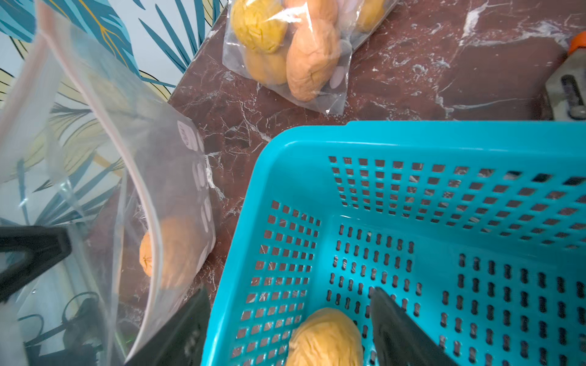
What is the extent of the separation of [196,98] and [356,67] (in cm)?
30.2

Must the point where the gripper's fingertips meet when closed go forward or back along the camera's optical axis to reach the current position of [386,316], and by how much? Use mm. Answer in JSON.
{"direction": "back", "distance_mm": 17}

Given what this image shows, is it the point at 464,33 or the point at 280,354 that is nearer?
the point at 280,354

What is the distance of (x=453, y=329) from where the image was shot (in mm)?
159

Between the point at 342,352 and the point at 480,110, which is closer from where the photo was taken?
the point at 342,352

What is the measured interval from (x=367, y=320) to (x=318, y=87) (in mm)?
230

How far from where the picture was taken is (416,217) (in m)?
0.177

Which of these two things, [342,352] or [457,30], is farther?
[457,30]

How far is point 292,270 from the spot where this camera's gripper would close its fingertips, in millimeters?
93

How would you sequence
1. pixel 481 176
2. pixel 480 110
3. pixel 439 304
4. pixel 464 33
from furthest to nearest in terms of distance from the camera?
pixel 464 33
pixel 480 110
pixel 439 304
pixel 481 176

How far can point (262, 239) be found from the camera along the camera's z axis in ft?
0.488

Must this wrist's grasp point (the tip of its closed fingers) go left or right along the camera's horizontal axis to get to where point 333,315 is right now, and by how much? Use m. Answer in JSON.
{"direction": "right", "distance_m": 0.036}

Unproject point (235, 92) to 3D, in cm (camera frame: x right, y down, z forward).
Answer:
(-9.2, -14.4, 36.0)

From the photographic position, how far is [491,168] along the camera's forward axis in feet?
0.351

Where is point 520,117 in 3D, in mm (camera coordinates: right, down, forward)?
(208, -52, 183)

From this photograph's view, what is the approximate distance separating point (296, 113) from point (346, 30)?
10.8 centimetres

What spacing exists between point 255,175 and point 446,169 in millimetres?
121

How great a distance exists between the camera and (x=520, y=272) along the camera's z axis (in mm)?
153

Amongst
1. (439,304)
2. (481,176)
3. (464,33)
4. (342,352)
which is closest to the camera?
(481,176)

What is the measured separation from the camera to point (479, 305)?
0.157 m

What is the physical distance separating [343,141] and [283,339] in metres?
0.163

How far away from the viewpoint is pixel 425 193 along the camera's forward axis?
0.480 feet

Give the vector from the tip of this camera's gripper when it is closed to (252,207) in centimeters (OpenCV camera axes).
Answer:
(-2.5, -3.3, 5.1)

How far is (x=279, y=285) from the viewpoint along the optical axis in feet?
0.550

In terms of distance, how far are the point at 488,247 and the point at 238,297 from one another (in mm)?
196

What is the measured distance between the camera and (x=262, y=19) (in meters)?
0.218

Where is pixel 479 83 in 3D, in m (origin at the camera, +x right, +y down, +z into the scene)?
(0.191, -0.090, 0.205)
